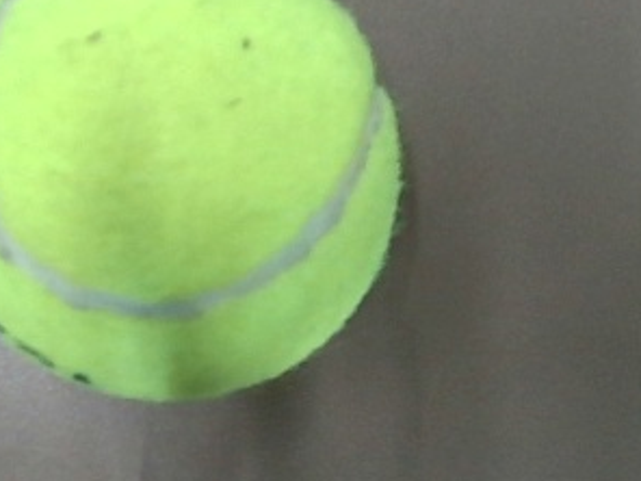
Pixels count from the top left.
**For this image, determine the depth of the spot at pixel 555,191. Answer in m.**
0.152

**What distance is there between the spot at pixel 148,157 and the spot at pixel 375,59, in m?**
0.071

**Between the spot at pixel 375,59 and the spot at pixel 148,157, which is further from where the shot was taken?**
spot at pixel 375,59

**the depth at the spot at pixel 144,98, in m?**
0.085

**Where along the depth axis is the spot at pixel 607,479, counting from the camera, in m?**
0.159

